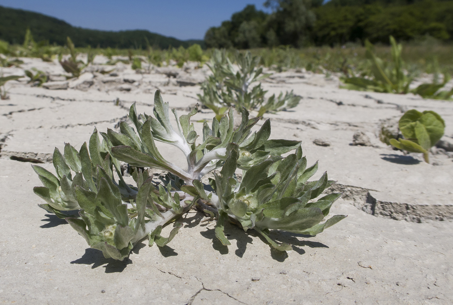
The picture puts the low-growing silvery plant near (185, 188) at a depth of 18.6 centimeters.
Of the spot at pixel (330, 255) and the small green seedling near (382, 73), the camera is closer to the spot at pixel (330, 255).
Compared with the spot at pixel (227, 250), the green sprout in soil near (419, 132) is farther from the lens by 10.3 centimeters.
